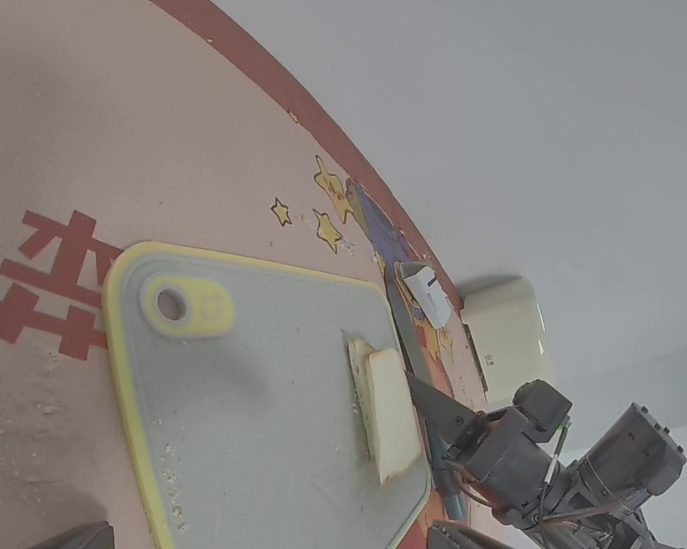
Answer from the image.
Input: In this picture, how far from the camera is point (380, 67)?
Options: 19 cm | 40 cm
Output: 40 cm
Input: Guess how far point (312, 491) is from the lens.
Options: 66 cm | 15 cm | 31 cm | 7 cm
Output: 15 cm
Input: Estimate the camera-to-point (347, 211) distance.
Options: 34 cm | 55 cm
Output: 34 cm
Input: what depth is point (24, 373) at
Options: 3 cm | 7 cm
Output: 7 cm
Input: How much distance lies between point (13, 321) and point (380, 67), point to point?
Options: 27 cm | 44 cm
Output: 44 cm
